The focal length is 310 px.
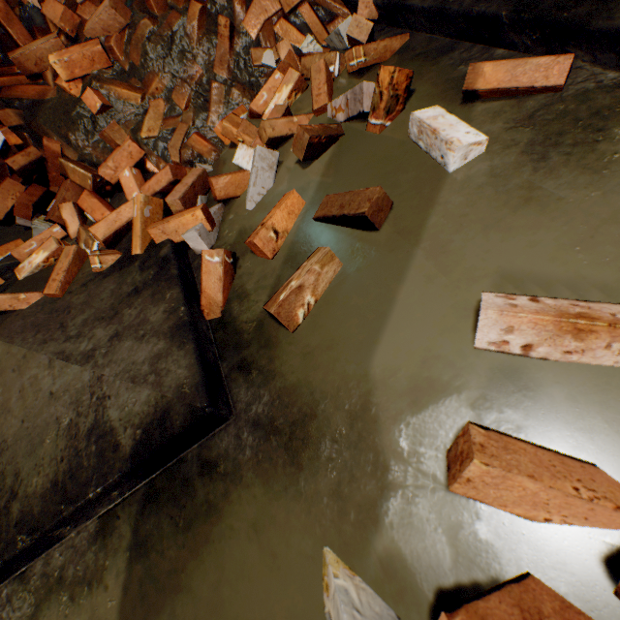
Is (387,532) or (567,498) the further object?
(387,532)

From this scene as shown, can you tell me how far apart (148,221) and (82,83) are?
123 centimetres

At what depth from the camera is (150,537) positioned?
1.01 m

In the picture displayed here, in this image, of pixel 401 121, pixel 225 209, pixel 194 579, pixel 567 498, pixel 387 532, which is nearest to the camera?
pixel 567 498

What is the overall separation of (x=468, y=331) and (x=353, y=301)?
0.37m

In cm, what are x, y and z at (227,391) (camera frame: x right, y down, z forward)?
(-30, 30, 113)

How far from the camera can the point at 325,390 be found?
957 mm

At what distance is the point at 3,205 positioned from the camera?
218cm

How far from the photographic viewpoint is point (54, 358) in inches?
56.7

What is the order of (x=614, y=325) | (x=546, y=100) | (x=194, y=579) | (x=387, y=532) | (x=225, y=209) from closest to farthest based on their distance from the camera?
(x=614, y=325) → (x=387, y=532) → (x=194, y=579) → (x=546, y=100) → (x=225, y=209)

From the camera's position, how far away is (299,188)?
1483mm

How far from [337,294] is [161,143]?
168cm

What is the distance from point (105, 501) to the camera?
3.65ft

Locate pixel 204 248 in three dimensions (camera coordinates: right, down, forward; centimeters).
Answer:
(-53, -31, 157)

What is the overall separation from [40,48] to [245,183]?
165cm

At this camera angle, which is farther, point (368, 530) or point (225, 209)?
point (225, 209)

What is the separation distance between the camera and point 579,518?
0.58 meters

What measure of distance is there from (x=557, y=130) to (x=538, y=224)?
37 cm

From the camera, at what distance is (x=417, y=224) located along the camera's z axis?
1074mm

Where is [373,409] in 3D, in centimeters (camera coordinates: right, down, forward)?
(18, 28, 87)

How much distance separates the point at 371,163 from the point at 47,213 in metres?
2.15

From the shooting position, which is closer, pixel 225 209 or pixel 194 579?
pixel 194 579

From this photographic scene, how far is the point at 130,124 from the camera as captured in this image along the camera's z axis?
6.52 feet
